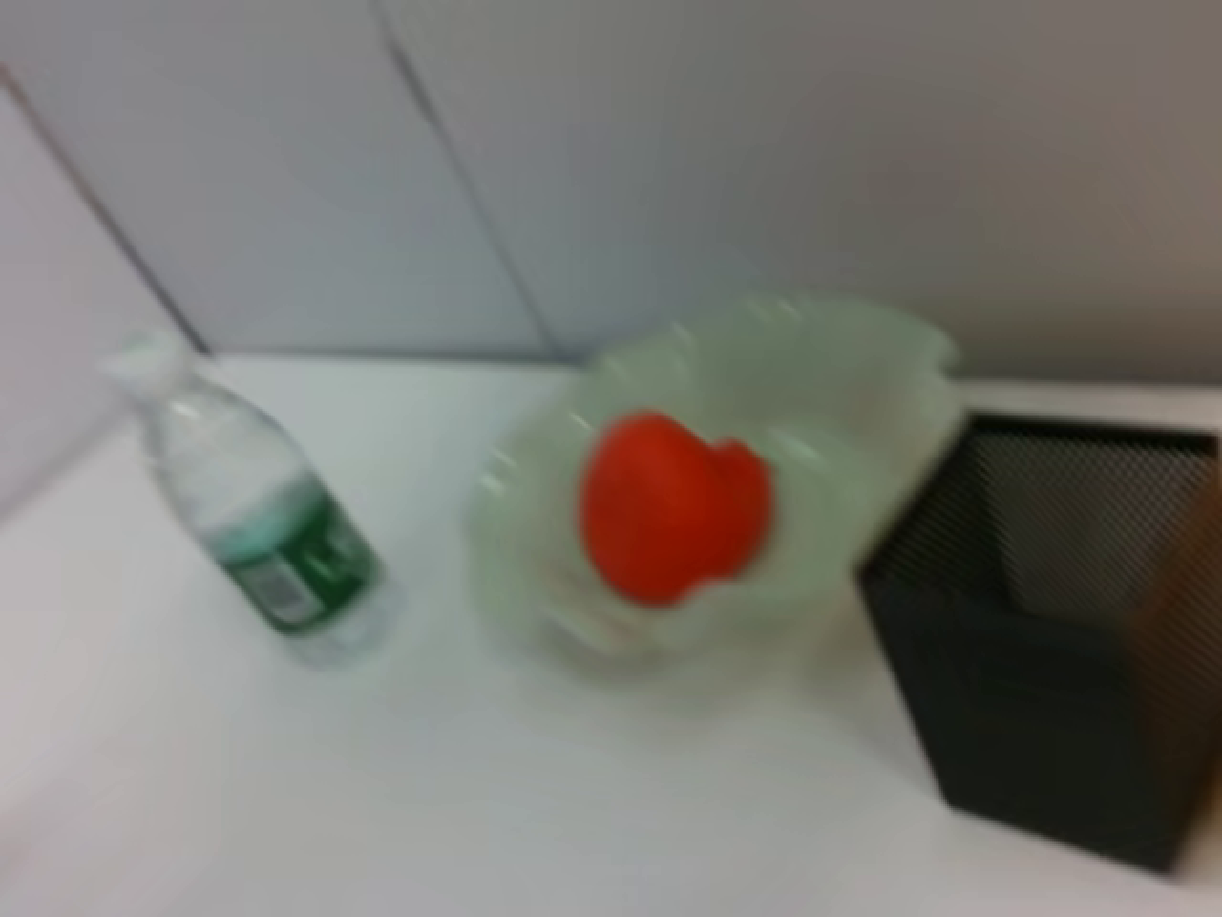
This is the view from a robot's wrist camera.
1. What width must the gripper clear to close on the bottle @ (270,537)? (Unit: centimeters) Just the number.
6.0
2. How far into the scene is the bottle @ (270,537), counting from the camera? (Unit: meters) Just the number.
0.510
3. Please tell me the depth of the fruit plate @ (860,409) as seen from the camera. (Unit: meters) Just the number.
0.515
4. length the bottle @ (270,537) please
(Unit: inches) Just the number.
6.8
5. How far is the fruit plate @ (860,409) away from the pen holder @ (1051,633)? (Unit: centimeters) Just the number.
24.7
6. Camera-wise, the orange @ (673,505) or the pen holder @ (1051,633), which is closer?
pen holder
